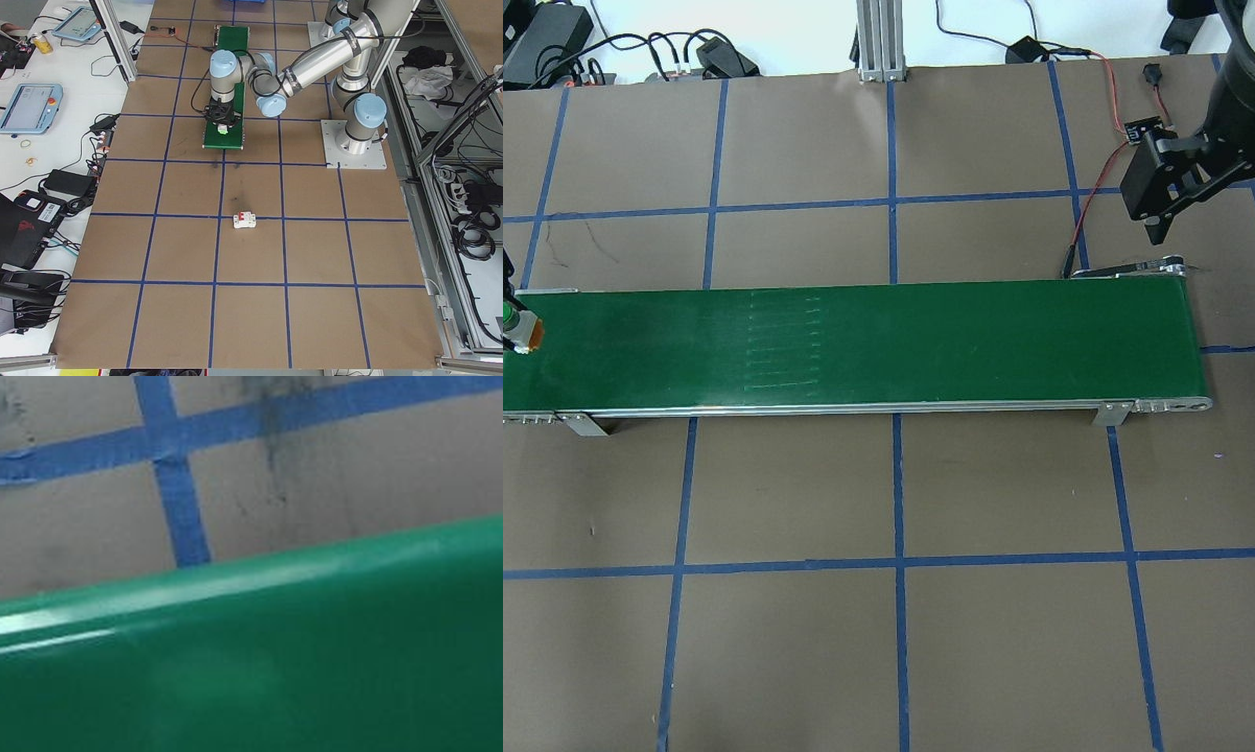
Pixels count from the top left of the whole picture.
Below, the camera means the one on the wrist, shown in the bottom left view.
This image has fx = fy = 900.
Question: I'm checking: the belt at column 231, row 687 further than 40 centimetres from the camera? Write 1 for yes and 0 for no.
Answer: 0

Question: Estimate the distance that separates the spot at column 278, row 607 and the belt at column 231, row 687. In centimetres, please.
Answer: 2.1 centimetres

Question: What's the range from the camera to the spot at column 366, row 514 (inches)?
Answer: 10.7 inches

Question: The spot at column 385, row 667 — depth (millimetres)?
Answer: 206 millimetres

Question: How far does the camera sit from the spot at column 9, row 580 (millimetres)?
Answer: 263 millimetres

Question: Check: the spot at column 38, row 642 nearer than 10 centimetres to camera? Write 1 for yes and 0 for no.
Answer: 0

